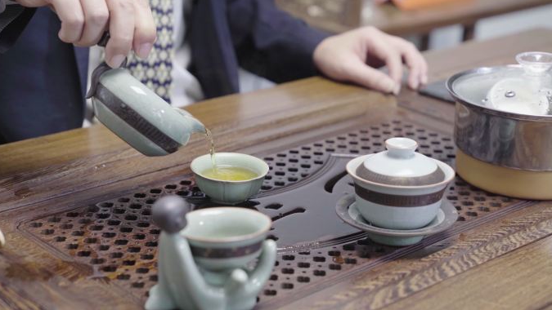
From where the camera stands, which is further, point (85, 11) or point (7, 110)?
point (7, 110)

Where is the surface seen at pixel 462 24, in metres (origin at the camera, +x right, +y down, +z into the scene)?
(0.75, -0.52, 3.05)

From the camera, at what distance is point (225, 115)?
1.44 meters

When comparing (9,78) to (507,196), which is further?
(9,78)

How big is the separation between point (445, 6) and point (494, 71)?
192 centimetres

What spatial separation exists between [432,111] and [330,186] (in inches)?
17.3

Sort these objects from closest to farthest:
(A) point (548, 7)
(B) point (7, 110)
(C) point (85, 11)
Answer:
(C) point (85, 11) → (B) point (7, 110) → (A) point (548, 7)

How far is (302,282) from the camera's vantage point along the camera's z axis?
0.87m

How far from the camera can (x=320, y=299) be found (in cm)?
84

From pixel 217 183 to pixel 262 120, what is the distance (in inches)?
15.3

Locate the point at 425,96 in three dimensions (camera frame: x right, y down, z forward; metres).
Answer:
(0.32, -0.12, 1.60)

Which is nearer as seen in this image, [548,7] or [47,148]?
[47,148]

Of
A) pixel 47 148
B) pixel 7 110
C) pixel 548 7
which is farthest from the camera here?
pixel 548 7

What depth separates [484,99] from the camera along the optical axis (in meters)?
1.16

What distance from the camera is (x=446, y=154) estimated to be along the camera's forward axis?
1.30 m

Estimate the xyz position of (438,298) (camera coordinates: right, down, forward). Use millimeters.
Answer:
(180, 160, 840)

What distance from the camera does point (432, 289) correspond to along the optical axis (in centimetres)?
86

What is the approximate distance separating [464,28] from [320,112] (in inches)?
74.4

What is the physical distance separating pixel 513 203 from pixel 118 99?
1.93 feet

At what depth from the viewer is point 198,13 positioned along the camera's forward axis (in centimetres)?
194

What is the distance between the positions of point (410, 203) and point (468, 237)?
126 mm

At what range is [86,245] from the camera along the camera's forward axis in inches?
37.6

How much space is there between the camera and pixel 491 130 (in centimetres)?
110
